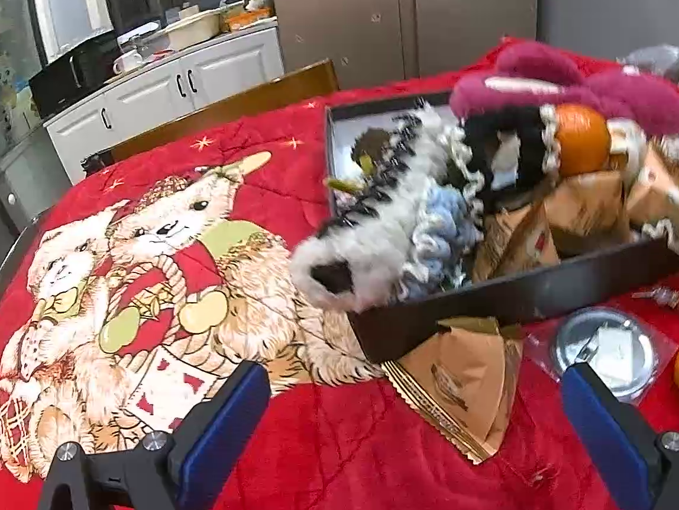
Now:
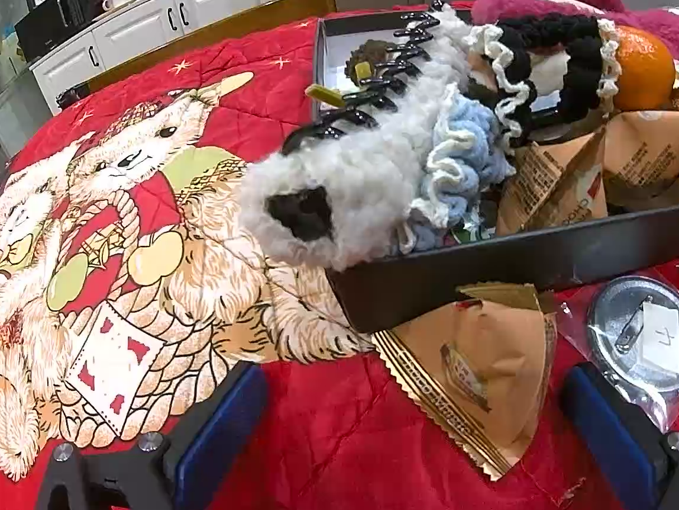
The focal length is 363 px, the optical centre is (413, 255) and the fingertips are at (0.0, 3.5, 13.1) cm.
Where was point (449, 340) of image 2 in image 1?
[436, 360]
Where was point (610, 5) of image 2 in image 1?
[566, 78]
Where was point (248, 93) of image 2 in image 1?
[268, 172]
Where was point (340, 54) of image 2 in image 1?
[346, 137]
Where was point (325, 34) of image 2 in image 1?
[331, 121]
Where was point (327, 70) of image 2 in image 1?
[336, 153]
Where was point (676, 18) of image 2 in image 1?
[627, 78]
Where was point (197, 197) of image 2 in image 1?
[235, 263]
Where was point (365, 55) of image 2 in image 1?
[366, 145]
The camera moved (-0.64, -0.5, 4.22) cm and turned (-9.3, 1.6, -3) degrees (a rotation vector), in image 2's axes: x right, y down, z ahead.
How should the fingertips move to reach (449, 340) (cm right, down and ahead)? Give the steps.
Same point in image 1: (436, 360)
Lens distortion: small
With the camera's turn undone = (436, 360) rotated by (9.3, -1.6, 3) degrees = (421, 299)
Parallax in y = 299 − 340 = -41 px
Pixels from centre = 299 − 255 = 44 px
Depth = (focal length × move down − pixels from centre × move ahead) ÷ parallax = (363 × (-0.5) − 44 × 4.22) ÷ (-41) = (-181.5 − 185.68) ÷ (-41) = -367.18 ÷ (-41) = 9.0 cm
Right of the camera = (x − centre x) × depth ÷ focal length = (449 − 413) × 9.0 ÷ 363 = 0.9 cm
Down from the camera = (y − centre y) × depth ÷ focal length = (340 − 255) × 9.0 ÷ 363 = 2.1 cm
From the fingertips = (right, down, depth) − fingertips = (0.9, 2.1, 9.0) − (0.0, 3.5, 13.1) = (0.9, -1.4, -4.1) cm
If I closed now, would that point be between the fingertips? no
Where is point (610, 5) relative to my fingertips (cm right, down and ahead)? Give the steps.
Same point in image 1: (566, 78)
Lens distortion: too large to triangulate
Estimated depth ≈ 14.1 cm
Right of the camera ≈ 10.7 cm
Down from the camera ≈ -13.7 cm
From the fingertips = (right, down, depth) − fingertips = (10.7, -13.7, 14.1) − (0.0, 3.5, 13.1) = (10.7, -17.2, 1.0) cm
If I closed now, would that point be between the fingertips? no
